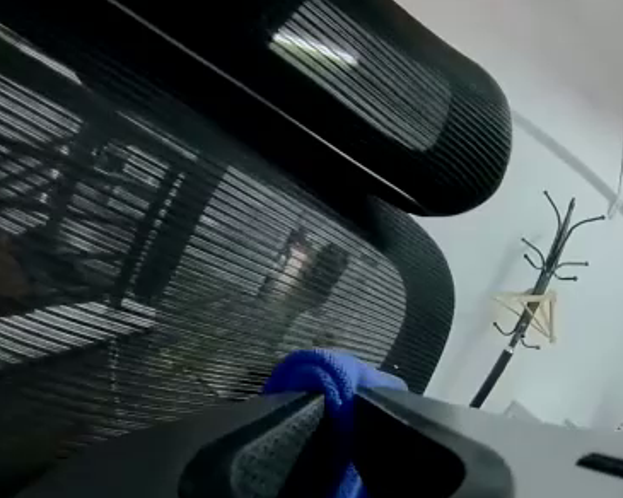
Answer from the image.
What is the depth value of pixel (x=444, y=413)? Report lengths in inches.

2.6

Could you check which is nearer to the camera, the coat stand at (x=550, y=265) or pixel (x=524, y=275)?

coat stand at (x=550, y=265)

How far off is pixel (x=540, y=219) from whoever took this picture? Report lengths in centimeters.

107.7

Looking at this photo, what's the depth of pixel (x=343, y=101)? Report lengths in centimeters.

12.4

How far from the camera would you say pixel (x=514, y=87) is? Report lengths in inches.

43.3

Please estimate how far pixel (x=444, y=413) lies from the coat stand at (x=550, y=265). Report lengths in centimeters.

126.9

